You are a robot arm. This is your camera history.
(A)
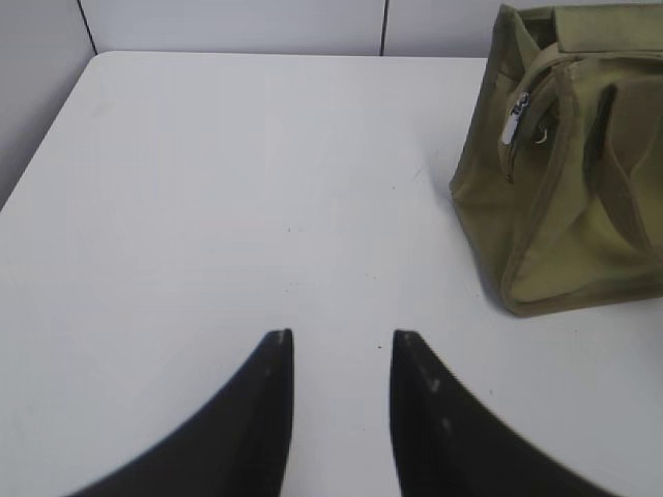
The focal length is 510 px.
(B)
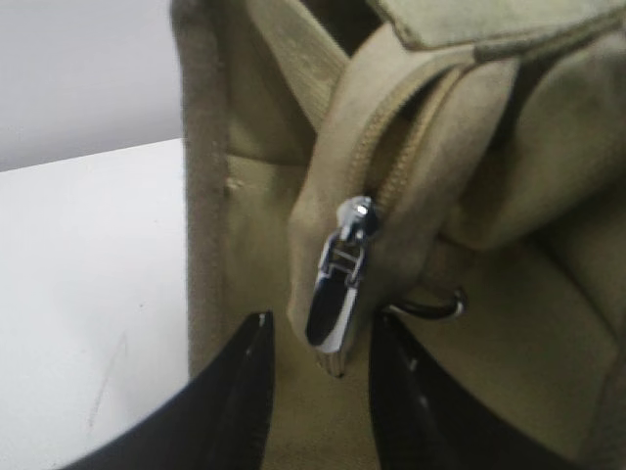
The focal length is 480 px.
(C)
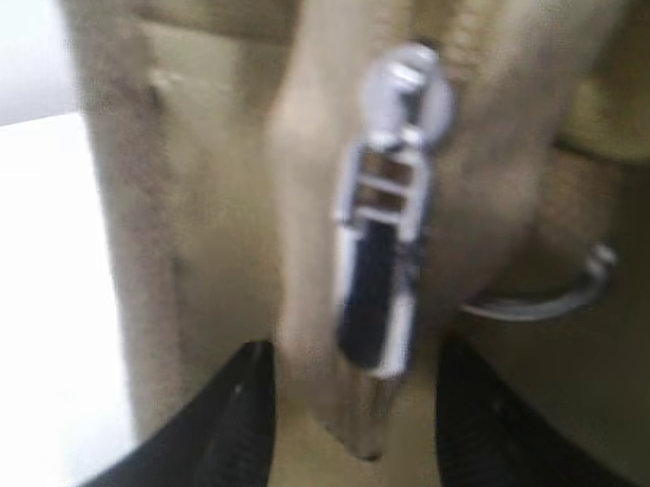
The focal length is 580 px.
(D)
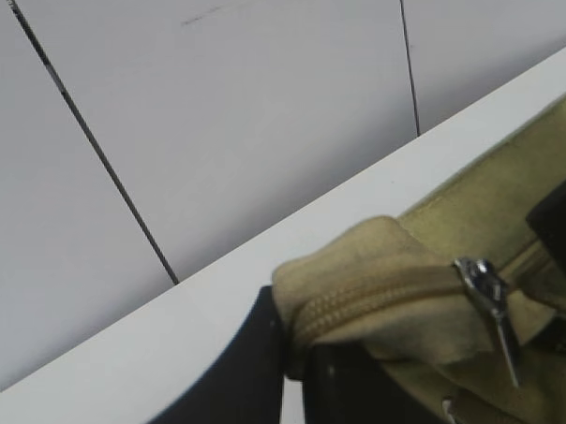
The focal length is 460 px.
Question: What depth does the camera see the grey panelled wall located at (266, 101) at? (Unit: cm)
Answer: 51.3 cm

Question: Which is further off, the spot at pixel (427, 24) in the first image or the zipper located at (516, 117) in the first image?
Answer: the spot at pixel (427, 24) in the first image

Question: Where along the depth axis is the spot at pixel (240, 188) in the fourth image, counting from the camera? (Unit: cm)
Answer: 54.4 cm

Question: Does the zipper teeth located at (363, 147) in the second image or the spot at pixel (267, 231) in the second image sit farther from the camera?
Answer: the spot at pixel (267, 231) in the second image

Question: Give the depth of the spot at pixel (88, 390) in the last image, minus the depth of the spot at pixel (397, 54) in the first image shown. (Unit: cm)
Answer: -31.0 cm

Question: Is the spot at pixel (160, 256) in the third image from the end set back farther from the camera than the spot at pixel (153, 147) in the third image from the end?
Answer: no

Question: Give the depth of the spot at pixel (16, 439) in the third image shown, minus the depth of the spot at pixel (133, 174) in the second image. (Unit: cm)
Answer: -19.5 cm

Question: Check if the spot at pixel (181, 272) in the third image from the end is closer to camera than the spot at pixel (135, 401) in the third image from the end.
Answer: no

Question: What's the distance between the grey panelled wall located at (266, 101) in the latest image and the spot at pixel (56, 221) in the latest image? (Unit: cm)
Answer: 24.8 cm

